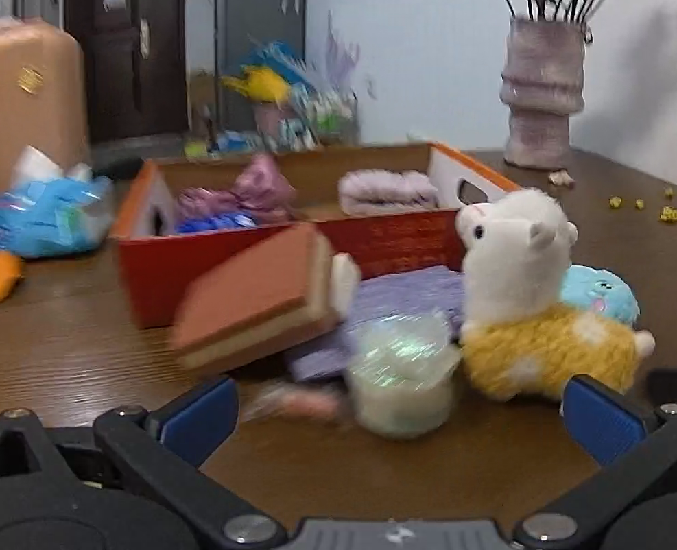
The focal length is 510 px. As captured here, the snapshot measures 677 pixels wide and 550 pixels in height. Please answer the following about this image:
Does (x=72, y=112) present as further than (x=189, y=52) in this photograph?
No

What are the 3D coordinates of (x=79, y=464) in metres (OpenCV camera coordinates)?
(-0.052, 0.037, 0.087)

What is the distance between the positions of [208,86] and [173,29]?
0.73m

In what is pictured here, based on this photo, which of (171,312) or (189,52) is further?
(189,52)

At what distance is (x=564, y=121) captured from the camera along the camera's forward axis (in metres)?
0.72

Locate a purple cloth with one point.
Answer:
[397,303]

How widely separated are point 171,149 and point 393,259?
13.615ft

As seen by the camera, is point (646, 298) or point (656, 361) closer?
point (656, 361)

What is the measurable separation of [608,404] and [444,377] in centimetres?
14.1

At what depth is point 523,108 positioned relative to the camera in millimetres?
726

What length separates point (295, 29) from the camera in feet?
9.62

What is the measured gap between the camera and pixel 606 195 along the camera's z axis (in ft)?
2.13

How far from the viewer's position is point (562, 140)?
2.429 feet

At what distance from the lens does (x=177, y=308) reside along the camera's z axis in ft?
1.19

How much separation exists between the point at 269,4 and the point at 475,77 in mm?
2061

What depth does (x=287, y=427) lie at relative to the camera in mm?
277

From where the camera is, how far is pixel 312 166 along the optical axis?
1.856 ft

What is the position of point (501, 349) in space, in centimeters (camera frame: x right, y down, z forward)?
(8.7, 4.1, 26.6)
